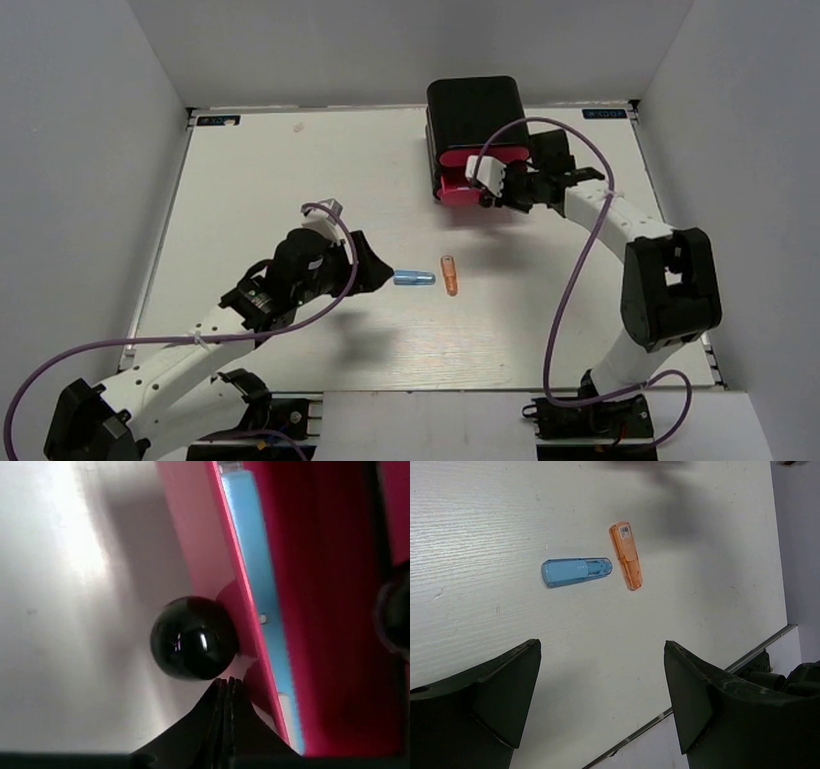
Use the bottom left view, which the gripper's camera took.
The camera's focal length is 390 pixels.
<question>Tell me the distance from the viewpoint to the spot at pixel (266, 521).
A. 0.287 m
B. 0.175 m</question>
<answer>B</answer>
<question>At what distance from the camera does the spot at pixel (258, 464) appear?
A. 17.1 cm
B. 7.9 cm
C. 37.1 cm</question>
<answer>A</answer>
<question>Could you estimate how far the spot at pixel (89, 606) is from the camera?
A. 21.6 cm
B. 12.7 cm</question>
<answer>A</answer>
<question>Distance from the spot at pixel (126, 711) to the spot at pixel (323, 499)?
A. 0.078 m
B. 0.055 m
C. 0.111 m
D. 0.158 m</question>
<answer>D</answer>
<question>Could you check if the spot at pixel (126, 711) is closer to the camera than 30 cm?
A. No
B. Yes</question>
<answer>B</answer>
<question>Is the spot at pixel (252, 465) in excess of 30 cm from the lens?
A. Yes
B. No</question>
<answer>B</answer>
